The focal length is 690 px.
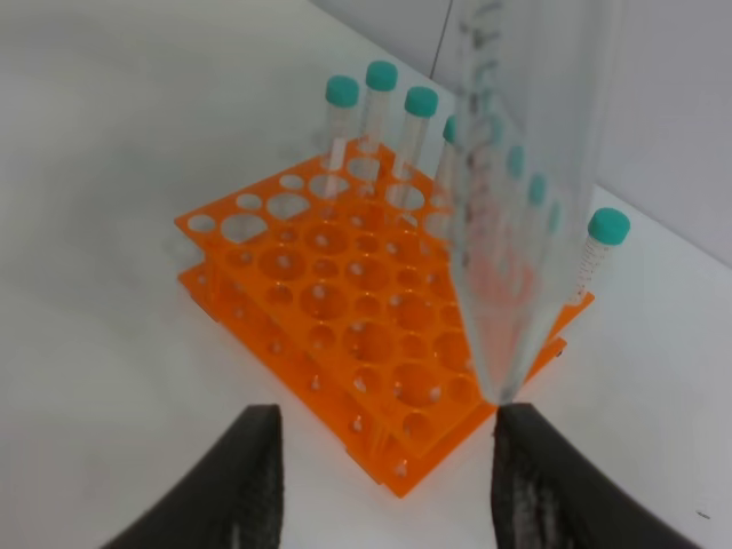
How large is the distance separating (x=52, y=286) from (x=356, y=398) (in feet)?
0.707

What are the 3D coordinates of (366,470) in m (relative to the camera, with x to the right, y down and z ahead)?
(-0.001, 0.108, 0.386)

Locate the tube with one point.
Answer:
[526, 229]

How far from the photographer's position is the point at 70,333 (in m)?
0.417

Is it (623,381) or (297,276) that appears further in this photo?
(623,381)

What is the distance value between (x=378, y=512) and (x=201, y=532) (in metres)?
0.311

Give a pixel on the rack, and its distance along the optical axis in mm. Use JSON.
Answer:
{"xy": [343, 332], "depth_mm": 390}

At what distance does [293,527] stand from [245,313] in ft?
0.426

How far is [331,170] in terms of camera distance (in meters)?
0.478

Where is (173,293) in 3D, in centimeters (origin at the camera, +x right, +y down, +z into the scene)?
(-12.7, 1.2, 45.2)

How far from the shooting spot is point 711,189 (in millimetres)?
555

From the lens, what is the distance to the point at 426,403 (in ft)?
1.212

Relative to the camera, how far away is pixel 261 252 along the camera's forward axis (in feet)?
1.348

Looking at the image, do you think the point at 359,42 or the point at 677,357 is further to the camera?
the point at 359,42

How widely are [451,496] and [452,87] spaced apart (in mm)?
432

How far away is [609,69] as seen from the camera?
52.7 centimetres

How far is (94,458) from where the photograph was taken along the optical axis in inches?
14.48

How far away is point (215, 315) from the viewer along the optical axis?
1.440ft

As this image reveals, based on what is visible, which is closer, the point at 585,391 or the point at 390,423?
the point at 390,423
